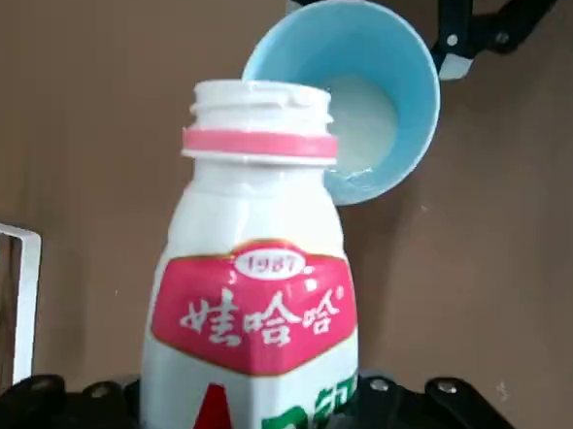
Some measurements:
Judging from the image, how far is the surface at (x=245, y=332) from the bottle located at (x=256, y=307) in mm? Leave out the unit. 6
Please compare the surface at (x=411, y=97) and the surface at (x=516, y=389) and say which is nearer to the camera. surface at (x=411, y=97)
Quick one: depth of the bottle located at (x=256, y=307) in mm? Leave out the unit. 76
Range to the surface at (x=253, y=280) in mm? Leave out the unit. 77
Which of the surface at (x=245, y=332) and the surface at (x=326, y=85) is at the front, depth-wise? surface at (x=245, y=332)
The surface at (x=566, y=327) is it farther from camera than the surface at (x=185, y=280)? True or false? True.
